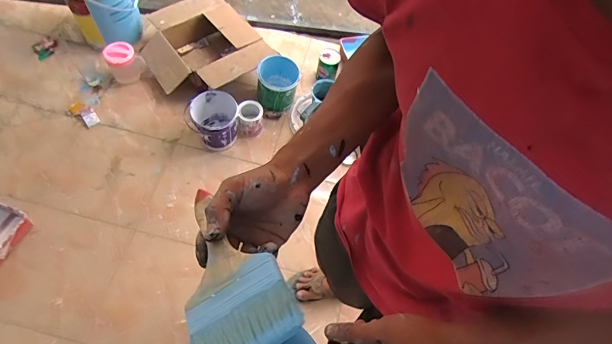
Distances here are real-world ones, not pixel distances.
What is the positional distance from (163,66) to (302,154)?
147.1cm

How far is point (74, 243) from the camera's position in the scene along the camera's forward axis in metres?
1.391

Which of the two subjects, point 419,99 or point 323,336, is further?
point 323,336

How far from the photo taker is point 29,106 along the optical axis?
1.655 metres

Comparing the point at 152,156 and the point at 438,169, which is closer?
the point at 438,169

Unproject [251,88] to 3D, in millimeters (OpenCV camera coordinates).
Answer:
(-237, -366, 1703)

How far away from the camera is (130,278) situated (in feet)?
4.470

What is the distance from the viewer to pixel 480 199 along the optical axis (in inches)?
12.35

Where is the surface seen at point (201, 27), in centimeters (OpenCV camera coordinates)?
(-48.2, -66.9, 180.2)

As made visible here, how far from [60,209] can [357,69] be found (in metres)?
1.400

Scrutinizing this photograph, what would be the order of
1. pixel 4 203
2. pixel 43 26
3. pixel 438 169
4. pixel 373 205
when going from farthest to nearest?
pixel 43 26, pixel 4 203, pixel 373 205, pixel 438 169

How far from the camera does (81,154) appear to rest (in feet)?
5.131

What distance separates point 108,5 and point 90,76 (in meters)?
0.455

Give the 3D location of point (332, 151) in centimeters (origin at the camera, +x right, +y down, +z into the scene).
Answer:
(3.1, -2.4, 45.7)

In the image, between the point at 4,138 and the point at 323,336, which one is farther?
the point at 4,138

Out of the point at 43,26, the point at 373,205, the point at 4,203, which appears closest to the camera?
the point at 373,205

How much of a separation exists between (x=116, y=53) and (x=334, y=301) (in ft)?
4.299

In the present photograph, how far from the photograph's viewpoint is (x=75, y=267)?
1.350 meters

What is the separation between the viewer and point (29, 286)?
4.275 ft

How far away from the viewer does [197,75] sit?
5.277ft

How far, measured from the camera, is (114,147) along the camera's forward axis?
1.598m

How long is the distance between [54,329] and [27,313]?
105mm

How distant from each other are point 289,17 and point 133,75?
0.816m
